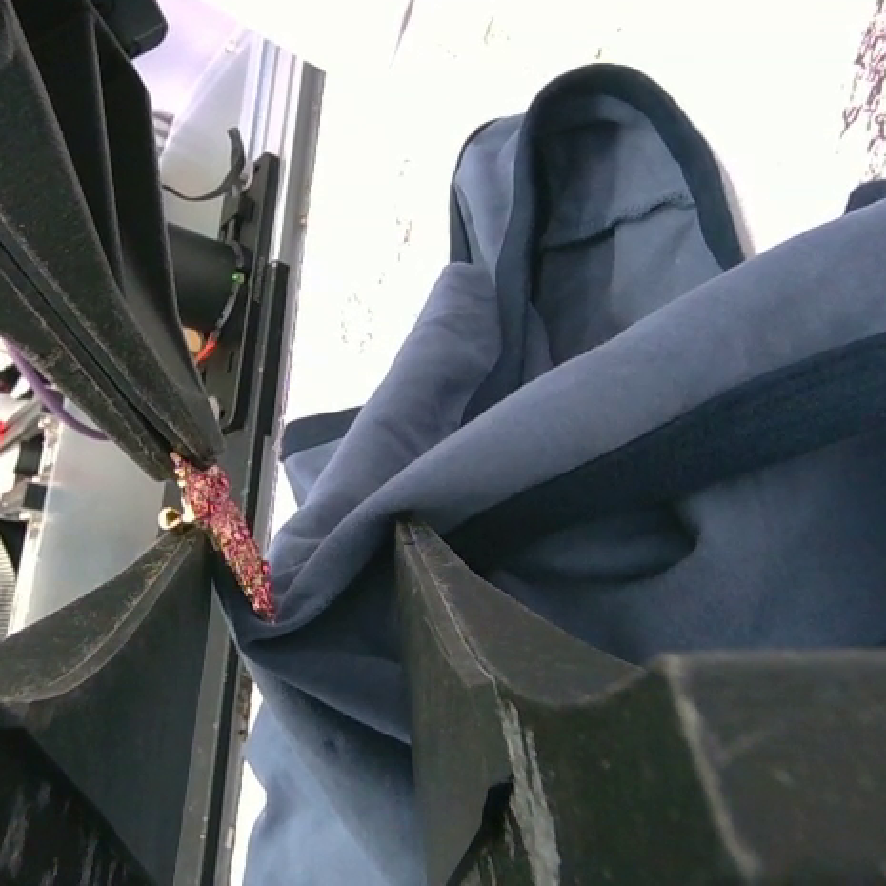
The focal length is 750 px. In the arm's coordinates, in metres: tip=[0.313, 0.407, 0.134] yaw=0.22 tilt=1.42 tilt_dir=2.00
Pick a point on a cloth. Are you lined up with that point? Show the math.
Cloth: pixel (597, 305)
Going straight down, the gripper lands at: (302, 531)
Offset right in the picture ≈ 0.006 m
Offset up in the picture ≈ 0.096 m
Picture right, in the arm's axes = (cos(yaw), sin(yaw)) = (cos(0.22), sin(0.22)) = (0.976, 0.218)
Picture up, in the arm's axes = (-sin(yaw), cos(yaw)) = (-0.218, 0.976)
Move = offset right × picture right + offset up × picture up = 0.006 × (0.976, 0.218) + 0.096 × (-0.218, 0.976) = (-0.015, 0.095) m
Target = tip + move = (0.313, 0.407) + (-0.015, 0.095) = (0.298, 0.502) m
Distance to move = √((-0.015)² + 0.095²) = 0.096 m
Lined up (within 0.02 m)? 0.096 ≥ 0.02, so no
